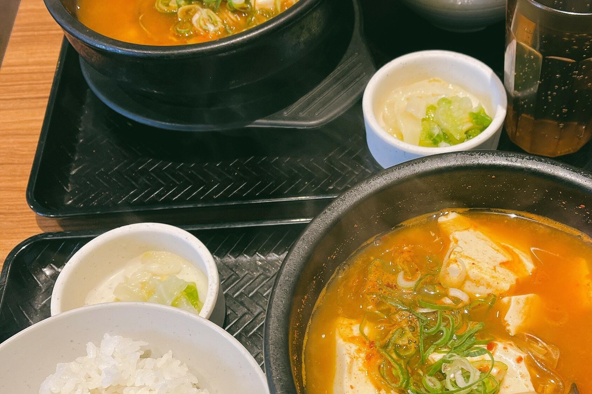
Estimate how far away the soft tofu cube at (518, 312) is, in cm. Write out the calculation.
Endpoints: (514, 295), (514, 335)
Real size ≈ 1.9 cm
Size in the image = 335 - 295 = 40 px
Focal length ≈ 730 px
Distance from the camera = focal length × real size / size in the image = 730 × 1.9 / 40 = 34.7 cm
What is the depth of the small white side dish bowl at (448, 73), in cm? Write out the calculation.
Endpoints: (362, 109), (506, 109)
Real size ≈ 9.1 cm
Size in the image = 506 - 362 = 144 px
Distance from the camera = focal length × real size / size in the image = 730 × 9.1 / 144 = 46.1 cm
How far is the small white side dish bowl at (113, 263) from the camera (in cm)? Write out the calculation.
Endpoints: (51, 293), (224, 303)
Real size ≈ 9.8 cm
Size in the image = √((224 - 51)² + (303 - 293)²) = 173 px
Distance from the camera = focal length × real size / size in the image = 730 × 9.8 / 173 = 41.4 cm
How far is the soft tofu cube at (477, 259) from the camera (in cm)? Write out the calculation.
Endpoints: (463, 217), (463, 290)
Real size ≈ 3.7 cm
Size in the image = 290 - 217 = 73 px
Distance from the camera = focal length × real size / size in the image = 730 × 3.7 / 73 = 37.0 cm
